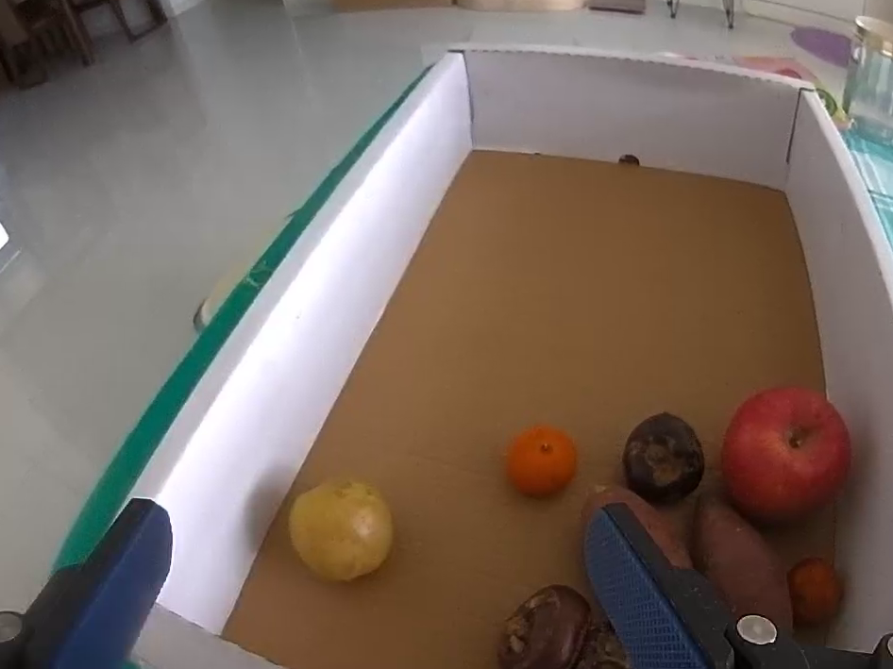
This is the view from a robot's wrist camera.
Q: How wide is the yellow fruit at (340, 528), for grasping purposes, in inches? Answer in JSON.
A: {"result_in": 2.0}
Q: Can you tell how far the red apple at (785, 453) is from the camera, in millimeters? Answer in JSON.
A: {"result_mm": 206}
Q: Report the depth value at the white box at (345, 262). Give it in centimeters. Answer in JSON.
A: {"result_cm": 31.0}
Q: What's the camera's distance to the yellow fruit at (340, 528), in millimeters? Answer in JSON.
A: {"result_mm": 244}
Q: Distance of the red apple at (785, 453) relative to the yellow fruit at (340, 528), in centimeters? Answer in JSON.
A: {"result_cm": 20.1}
